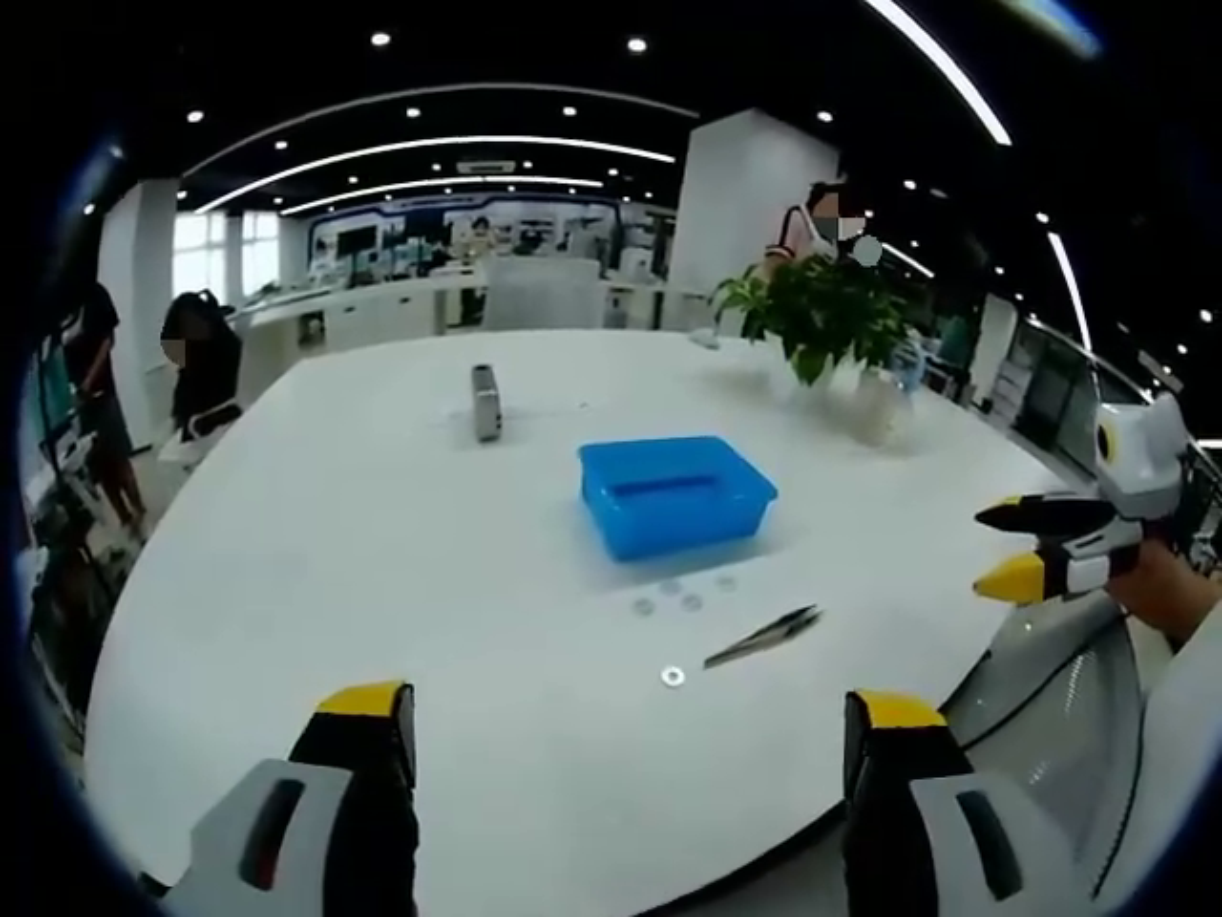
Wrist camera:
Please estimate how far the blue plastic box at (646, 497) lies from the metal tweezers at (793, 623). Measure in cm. 20.0
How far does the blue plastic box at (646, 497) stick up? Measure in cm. 5.7
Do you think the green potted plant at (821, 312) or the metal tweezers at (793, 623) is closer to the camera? metal tweezers
